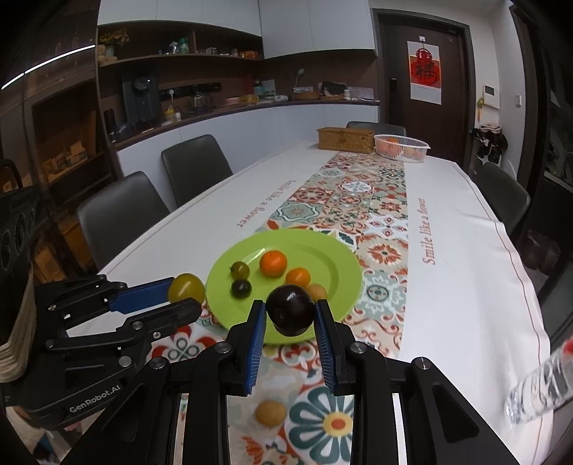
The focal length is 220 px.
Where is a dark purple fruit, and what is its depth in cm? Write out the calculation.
Location: (289, 306)
Edges: (278, 286), (304, 331)
Apparent span = √((304 − 278)² + (331 − 286)²) = 52 px
True span ≈ 2.9 cm
Distance = focal length × true span / apparent span = 220 × 2.9 / 52 = 12.3 cm
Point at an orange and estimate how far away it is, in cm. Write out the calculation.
Location: (273, 262)
Edges: (259, 263), (287, 263)
Apparent span = 287 − 259 = 28 px
True span ≈ 3.9 cm
Distance = focal length × true span / apparent span = 220 × 3.9 / 28 = 30.6 cm
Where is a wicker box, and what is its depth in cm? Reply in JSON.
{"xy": [343, 139], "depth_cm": 89.2}
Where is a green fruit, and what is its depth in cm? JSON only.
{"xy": [239, 270], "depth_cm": 30.8}
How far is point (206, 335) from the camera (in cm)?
25.1
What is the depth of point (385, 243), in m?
0.369
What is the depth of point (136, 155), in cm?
77.5
